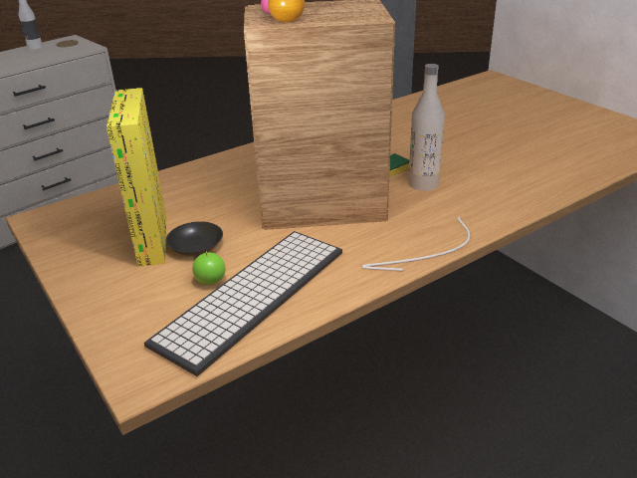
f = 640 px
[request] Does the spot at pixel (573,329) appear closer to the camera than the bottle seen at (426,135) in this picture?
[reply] No
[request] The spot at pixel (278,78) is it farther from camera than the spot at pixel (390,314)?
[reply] No
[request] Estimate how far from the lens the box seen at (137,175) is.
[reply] Roughly 123 cm.
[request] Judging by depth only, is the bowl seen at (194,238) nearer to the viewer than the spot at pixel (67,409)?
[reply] Yes
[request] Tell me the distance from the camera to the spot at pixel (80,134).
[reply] I'd estimate 273 cm.
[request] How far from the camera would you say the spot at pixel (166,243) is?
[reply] Depth: 136 cm.
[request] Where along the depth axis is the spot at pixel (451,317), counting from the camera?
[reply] Its depth is about 225 cm.
